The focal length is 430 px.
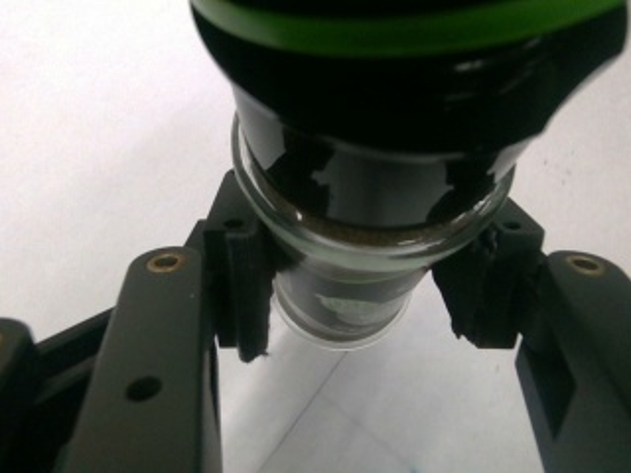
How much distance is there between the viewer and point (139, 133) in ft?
0.664

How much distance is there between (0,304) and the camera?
0.165m

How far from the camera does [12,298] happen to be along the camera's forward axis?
16.6cm

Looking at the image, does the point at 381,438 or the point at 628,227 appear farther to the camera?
the point at 628,227

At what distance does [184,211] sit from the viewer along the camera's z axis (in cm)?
18.6

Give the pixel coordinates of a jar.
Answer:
(369,237)

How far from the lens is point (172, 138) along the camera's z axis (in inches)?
7.95

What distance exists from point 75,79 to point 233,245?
0.187m

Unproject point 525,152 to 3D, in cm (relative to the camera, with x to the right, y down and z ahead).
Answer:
(10.2, -4.1, 20.5)

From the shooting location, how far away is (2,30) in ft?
0.738

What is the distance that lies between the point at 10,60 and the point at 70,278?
0.423ft

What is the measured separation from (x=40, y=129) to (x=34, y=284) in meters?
0.078

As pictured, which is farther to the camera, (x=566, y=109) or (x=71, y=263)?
(x=566, y=109)

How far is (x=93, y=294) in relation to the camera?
168mm

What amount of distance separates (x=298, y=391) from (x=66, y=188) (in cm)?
13.3

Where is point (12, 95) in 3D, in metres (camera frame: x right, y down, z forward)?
(-0.146, -0.068, 0.208)

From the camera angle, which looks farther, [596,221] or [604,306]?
[596,221]

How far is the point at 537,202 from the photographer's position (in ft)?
0.634
